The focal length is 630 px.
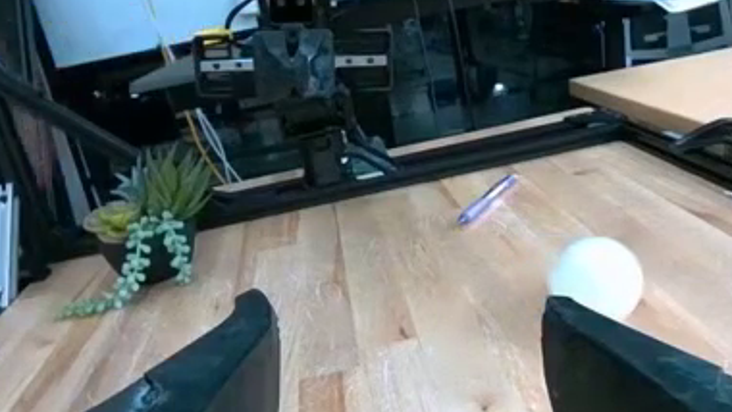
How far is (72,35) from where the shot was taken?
107.07 inches

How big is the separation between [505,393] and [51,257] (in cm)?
61.4

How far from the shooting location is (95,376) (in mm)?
484

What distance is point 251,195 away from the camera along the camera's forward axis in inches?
31.99

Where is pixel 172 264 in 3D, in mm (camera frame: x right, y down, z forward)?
(-190, 58, 608)

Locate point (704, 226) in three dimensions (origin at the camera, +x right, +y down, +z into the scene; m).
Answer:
(0.285, 0.017, 0.530)

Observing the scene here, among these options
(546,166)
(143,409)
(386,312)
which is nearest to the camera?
(143,409)

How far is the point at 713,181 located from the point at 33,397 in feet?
2.08

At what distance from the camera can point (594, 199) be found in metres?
0.63

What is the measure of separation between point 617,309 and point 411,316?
5.92 inches

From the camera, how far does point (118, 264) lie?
0.62 meters

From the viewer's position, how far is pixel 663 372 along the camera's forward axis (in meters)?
0.08

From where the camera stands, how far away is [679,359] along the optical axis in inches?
3.10

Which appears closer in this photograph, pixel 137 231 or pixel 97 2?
pixel 137 231

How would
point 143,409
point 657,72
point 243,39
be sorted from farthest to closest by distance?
point 657,72, point 243,39, point 143,409

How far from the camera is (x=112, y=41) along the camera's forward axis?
2.73m

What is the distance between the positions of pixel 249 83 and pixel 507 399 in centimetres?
37.4

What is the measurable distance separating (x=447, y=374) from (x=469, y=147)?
0.48m

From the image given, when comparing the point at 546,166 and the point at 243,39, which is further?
the point at 546,166

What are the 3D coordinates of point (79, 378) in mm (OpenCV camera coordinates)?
(-227, 136, 485)

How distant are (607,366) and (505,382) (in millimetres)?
320

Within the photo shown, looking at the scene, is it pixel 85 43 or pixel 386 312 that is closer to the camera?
pixel 386 312

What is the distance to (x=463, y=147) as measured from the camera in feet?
2.76
